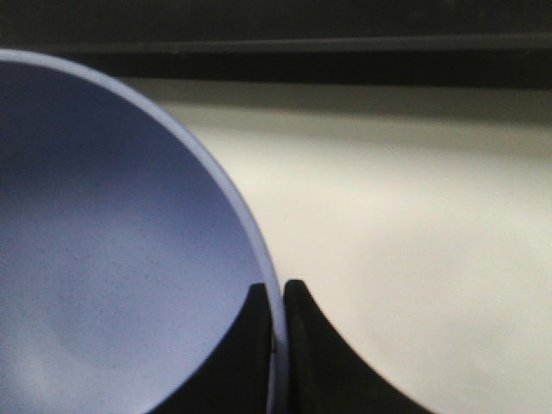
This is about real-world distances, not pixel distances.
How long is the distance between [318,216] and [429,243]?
94mm

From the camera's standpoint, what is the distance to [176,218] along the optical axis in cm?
14.3

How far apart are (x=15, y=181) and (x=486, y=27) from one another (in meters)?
0.24

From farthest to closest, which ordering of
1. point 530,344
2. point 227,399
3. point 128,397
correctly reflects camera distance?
1. point 530,344
2. point 128,397
3. point 227,399

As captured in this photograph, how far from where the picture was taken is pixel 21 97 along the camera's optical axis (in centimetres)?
12.2

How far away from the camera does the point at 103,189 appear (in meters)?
0.15

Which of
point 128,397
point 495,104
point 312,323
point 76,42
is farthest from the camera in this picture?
point 76,42

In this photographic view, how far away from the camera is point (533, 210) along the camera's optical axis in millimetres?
292

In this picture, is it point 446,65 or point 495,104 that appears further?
point 495,104

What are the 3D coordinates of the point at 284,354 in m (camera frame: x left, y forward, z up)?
(-0.001, 0.095, -0.035)

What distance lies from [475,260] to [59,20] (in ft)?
1.38

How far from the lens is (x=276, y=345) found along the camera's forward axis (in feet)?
0.32

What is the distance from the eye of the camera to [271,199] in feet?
1.28

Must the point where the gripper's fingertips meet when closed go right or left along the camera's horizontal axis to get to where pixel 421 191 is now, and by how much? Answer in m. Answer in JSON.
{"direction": "right", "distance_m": 0.108}

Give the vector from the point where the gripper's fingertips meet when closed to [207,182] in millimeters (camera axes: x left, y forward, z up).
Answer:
(23, 15, 37)

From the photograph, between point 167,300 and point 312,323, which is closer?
point 312,323

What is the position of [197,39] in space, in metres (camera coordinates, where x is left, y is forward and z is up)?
(0.062, 0.319, 0.119)

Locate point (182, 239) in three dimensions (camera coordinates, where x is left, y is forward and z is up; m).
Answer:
(0.033, 0.145, -0.014)

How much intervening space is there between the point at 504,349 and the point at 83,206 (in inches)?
12.56

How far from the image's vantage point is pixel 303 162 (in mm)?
365

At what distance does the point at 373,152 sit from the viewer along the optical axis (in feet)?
1.10

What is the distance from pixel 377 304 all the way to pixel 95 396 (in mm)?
266

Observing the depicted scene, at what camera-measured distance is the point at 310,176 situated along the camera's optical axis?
0.37 metres

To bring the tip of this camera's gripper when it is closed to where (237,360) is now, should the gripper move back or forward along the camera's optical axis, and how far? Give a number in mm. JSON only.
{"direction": "back", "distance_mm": 41}

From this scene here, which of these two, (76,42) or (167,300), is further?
(76,42)

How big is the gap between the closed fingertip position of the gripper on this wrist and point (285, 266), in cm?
28.8

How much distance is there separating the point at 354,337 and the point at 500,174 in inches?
7.51
